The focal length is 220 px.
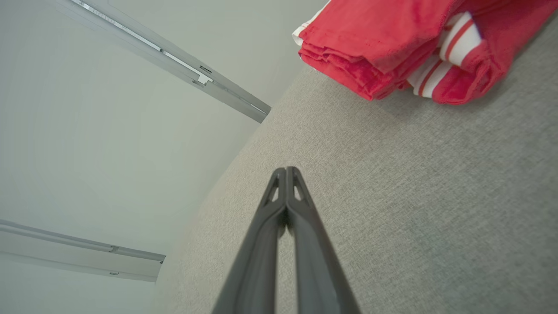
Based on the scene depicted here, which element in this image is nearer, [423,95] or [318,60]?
[423,95]

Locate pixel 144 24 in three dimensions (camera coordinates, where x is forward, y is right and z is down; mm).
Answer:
(430, -276, -270)

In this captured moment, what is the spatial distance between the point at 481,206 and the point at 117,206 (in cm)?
80.0

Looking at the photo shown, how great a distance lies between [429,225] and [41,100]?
28.32 inches

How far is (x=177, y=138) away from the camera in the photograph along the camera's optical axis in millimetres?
577

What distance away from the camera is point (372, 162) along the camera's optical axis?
0.172 m

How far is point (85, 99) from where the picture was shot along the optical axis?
47.4cm

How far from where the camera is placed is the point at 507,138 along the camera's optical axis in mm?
112

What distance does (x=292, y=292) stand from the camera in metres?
0.184

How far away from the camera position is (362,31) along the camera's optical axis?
0.476 ft

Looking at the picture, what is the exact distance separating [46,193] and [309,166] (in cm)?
75.3

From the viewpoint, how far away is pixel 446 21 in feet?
0.369

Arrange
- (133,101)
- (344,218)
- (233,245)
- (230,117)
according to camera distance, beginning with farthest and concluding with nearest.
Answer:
(230,117) > (133,101) > (233,245) > (344,218)

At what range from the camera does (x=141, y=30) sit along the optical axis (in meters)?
0.434

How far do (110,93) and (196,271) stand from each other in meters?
0.437

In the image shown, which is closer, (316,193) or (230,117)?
(316,193)

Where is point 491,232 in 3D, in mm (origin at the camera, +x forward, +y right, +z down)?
(103, 106, 38)

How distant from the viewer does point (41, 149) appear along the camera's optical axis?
1.648 feet

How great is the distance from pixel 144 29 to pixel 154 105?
16.3 centimetres

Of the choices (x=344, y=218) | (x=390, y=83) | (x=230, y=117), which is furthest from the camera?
(x=230, y=117)

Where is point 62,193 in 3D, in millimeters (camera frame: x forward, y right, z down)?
(568, -597, 105)

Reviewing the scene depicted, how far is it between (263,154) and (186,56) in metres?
0.327

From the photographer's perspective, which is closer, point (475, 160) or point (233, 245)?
point (475, 160)
